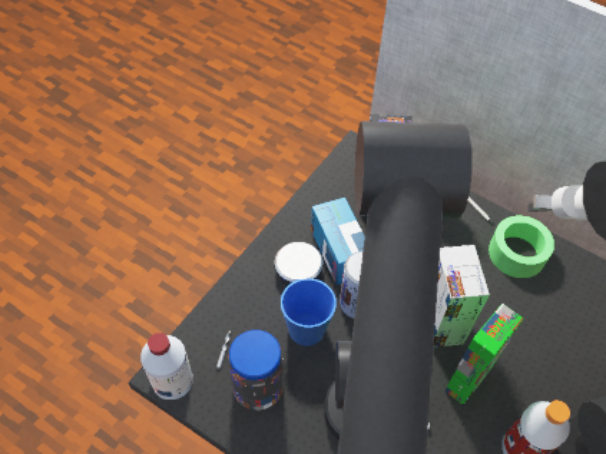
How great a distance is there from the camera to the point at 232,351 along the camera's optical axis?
0.954m

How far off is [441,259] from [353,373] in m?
0.494

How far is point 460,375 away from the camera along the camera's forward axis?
0.994 meters

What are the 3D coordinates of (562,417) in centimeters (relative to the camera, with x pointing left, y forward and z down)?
(-35.0, 87.1, 25.8)

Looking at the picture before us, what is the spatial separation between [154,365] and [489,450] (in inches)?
20.81

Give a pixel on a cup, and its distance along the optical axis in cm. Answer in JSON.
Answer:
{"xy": [307, 310], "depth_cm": 112.9}

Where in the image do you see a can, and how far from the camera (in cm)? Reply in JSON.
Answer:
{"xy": [298, 262], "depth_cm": 115.9}

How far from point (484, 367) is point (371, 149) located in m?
0.459

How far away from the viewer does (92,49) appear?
2.533 metres

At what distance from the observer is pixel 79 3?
268.4 cm

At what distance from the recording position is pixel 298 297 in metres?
1.097

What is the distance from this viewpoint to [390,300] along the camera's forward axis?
55.8cm

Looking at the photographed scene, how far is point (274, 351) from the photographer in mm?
955

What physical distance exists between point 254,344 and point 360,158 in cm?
41.2

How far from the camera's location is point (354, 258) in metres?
1.064

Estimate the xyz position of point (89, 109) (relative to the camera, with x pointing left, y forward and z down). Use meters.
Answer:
(0.739, 2.354, -0.406)

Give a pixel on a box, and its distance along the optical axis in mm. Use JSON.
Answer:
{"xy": [335, 235], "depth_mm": 1148}
